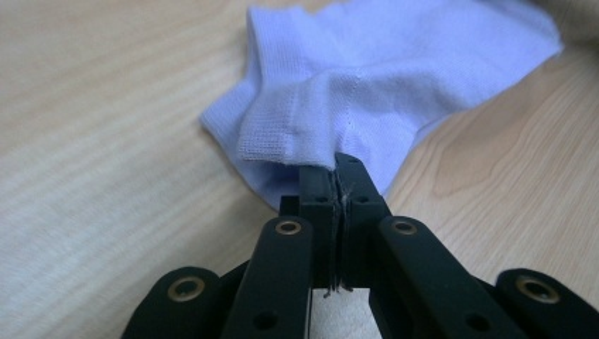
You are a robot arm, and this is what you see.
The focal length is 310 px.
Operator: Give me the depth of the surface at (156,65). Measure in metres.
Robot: 0.123 metres
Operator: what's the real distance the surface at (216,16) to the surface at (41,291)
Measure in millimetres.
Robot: 124 millimetres
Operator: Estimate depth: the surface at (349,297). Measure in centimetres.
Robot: 10.0 centimetres
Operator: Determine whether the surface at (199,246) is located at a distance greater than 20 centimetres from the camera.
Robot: No
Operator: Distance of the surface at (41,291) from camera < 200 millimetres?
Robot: Yes
